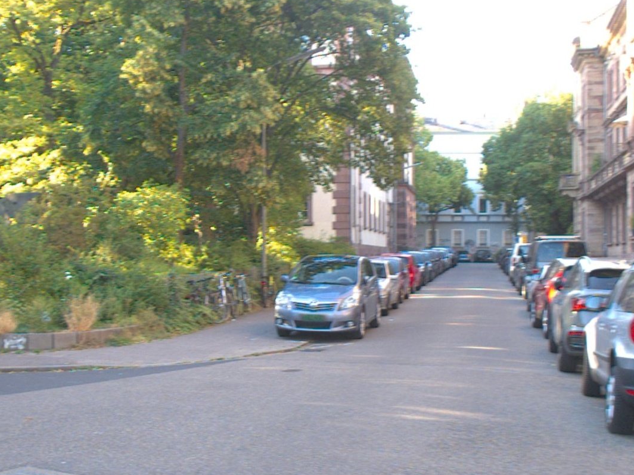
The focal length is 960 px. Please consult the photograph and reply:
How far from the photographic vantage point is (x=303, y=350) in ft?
59.1

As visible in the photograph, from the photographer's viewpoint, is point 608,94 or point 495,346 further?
point 608,94

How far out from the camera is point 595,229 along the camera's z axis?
5532 cm

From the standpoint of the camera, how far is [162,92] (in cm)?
2727

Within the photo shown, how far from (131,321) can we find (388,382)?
22.4 feet

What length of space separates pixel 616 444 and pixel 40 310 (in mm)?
10832

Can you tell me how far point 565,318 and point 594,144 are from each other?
43.9 metres

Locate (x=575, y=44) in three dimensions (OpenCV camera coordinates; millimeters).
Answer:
(15797, -11268, 59287)

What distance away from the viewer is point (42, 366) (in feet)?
47.8

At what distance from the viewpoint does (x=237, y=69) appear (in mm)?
29962

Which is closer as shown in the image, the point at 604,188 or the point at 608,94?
the point at 604,188

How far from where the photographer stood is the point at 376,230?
66149mm

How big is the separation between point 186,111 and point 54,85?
68.3 feet

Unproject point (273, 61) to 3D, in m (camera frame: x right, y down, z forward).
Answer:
(-1.39, -5.34, 30.55)

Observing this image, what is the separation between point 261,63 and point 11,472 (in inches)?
926

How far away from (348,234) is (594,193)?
1321cm

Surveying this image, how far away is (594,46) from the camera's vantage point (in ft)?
193

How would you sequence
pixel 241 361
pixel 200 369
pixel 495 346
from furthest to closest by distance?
pixel 495 346 → pixel 241 361 → pixel 200 369

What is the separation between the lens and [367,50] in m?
26.9

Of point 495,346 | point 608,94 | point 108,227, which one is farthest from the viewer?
point 608,94

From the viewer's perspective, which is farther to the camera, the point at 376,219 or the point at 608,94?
the point at 376,219

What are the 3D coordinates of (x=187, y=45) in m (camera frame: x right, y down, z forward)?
(-3.82, -5.41, 28.38)

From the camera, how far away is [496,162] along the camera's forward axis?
238ft
